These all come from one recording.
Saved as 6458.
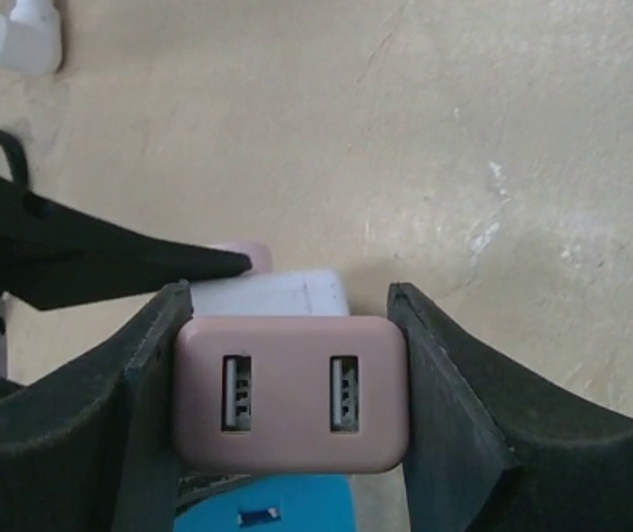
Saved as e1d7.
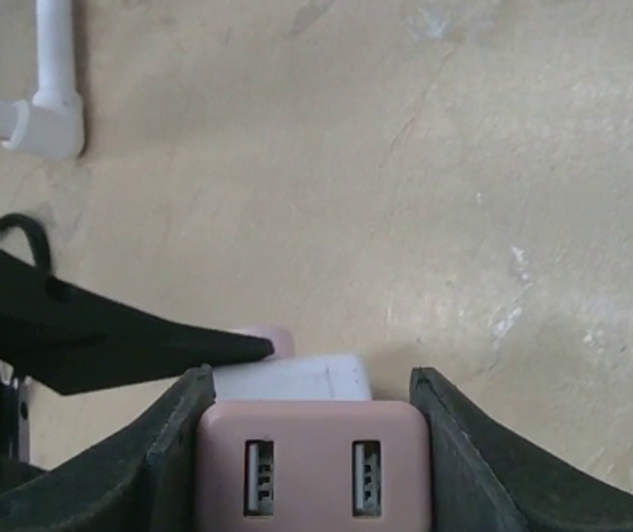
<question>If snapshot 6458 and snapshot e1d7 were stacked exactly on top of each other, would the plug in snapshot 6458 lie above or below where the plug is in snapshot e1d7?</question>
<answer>above</answer>
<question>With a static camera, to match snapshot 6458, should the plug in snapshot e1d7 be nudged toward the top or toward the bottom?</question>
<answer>toward the top</answer>
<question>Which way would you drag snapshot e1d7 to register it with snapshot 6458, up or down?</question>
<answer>up</answer>
